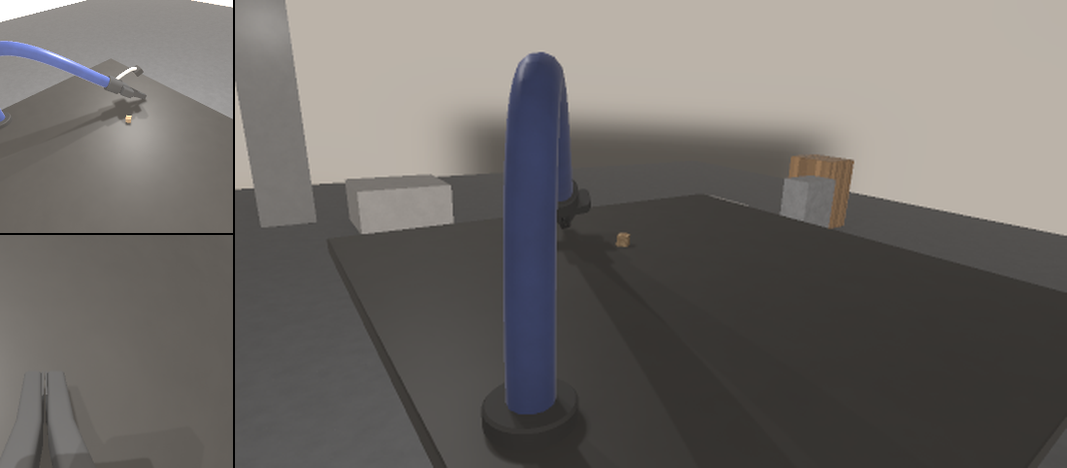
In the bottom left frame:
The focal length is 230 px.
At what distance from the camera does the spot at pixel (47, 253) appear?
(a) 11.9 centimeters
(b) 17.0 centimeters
(b) 17.0 centimeters
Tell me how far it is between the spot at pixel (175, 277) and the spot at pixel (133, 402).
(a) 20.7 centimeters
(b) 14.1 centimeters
(b) 14.1 centimeters
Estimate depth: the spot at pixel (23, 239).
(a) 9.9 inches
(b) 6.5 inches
(b) 6.5 inches
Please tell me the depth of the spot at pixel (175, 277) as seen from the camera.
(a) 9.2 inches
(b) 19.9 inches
(a) 9.2 inches
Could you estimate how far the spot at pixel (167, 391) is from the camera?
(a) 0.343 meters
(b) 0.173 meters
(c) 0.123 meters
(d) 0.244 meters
(b) 0.173 meters
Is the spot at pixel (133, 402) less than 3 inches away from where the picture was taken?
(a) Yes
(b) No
(b) No
